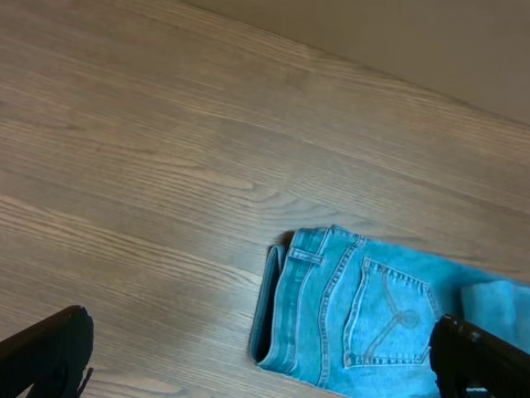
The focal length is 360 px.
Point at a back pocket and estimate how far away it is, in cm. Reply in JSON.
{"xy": [393, 315], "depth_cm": 49.6}
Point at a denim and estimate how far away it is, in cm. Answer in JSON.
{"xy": [359, 293], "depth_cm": 49.0}
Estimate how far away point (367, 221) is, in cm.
53.9
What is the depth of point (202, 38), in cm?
56.6
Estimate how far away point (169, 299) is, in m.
0.472
